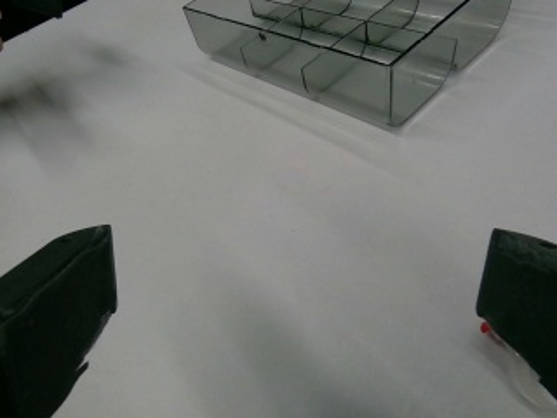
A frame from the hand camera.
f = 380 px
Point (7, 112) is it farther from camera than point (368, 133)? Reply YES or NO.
YES.
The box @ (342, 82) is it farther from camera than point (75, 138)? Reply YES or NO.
NO.
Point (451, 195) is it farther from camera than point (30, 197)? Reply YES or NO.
NO.
